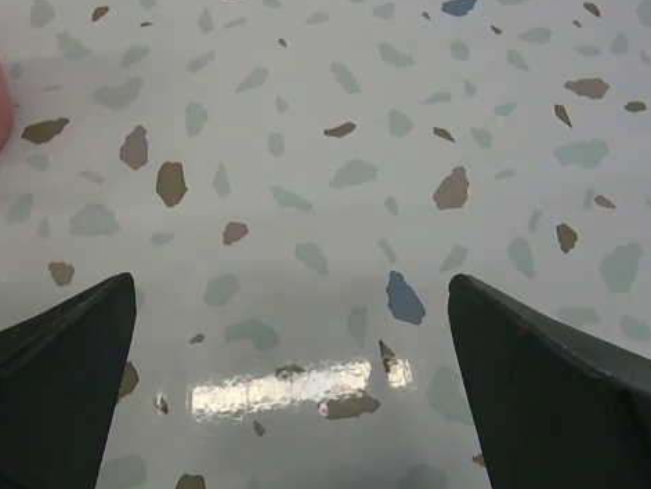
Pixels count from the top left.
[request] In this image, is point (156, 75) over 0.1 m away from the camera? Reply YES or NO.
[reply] YES
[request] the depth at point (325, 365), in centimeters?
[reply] 19.6 cm
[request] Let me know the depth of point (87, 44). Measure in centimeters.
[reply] 23.8 cm
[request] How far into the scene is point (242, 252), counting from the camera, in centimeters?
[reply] 20.9 cm
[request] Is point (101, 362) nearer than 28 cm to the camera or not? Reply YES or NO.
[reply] YES
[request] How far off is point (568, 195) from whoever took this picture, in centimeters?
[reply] 23.3 cm
